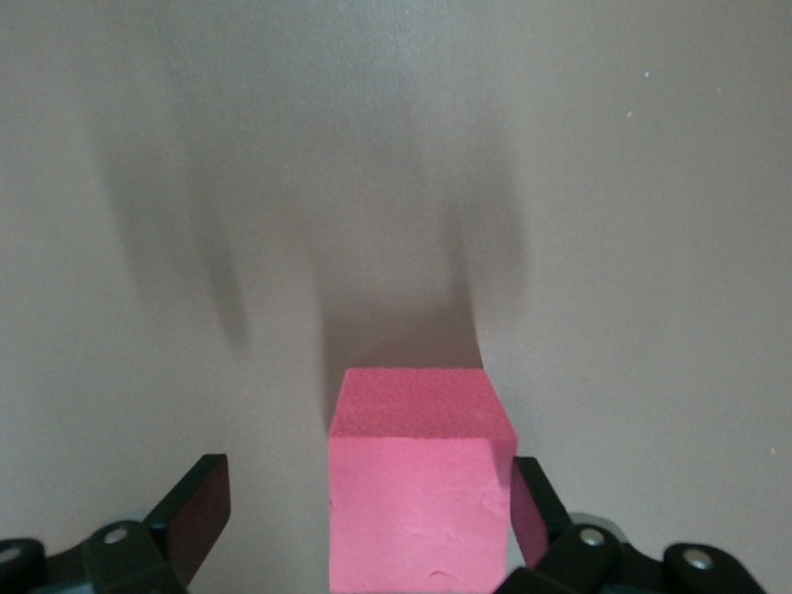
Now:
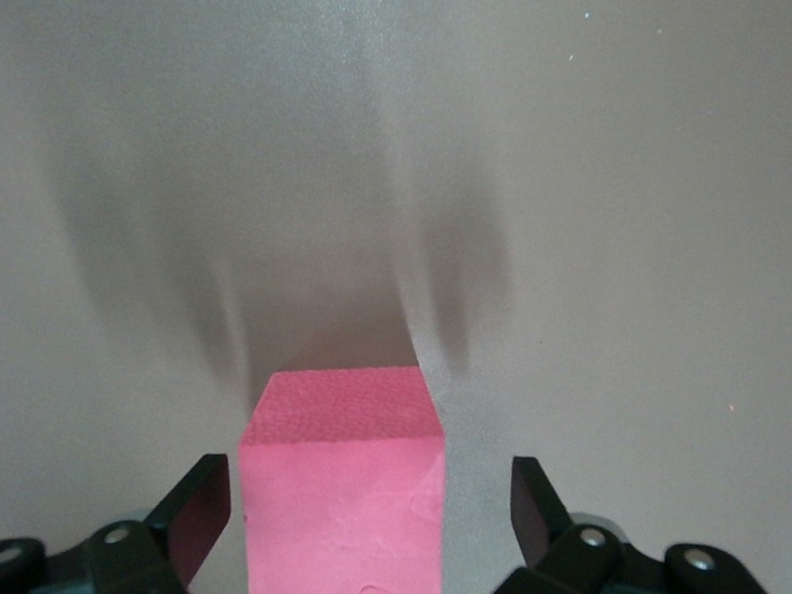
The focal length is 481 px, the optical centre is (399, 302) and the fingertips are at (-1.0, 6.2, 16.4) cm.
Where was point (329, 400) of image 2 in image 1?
[405, 398]
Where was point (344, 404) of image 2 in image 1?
[419, 402]
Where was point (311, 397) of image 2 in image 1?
[387, 394]
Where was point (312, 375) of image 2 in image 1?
[384, 373]
